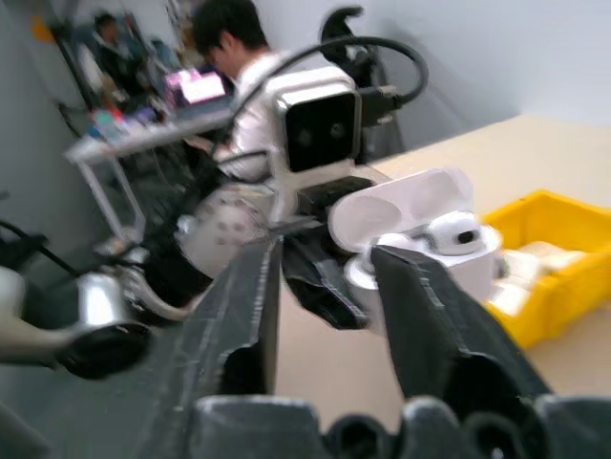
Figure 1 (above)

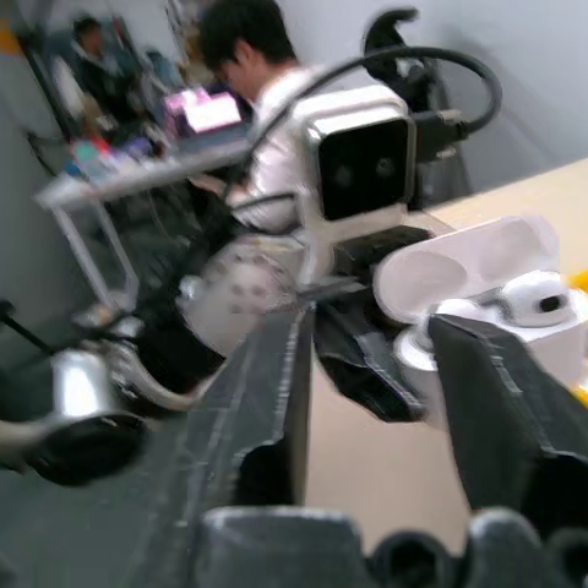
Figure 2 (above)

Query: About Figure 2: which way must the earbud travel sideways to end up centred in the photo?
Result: Left
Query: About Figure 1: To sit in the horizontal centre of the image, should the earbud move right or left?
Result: Left
